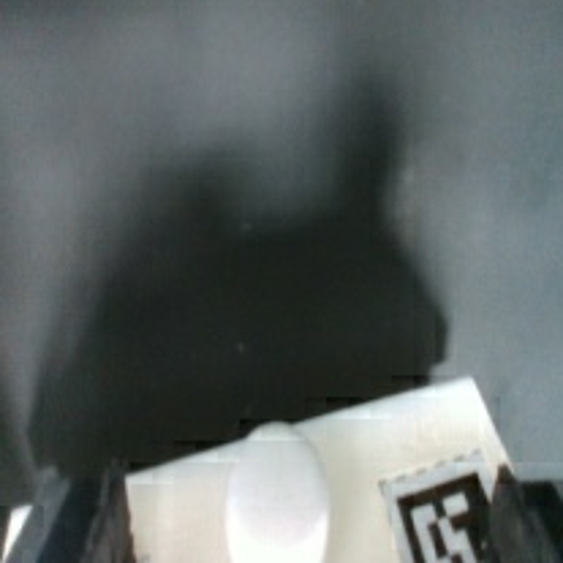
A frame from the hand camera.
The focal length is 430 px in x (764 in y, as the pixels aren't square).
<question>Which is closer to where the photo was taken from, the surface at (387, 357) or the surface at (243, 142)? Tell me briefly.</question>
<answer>the surface at (243, 142)</answer>
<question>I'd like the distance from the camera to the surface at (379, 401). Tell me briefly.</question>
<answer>The camera is 0.110 metres from the surface at (379, 401).</answer>
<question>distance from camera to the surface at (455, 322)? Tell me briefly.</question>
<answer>Looks like 0.110 metres.</answer>
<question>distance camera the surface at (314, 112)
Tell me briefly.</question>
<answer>It's 0.085 metres away.</answer>
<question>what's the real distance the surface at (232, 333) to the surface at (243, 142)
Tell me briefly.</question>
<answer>0.026 metres or so.</answer>
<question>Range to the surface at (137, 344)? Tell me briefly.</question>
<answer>0.093 metres or so.</answer>
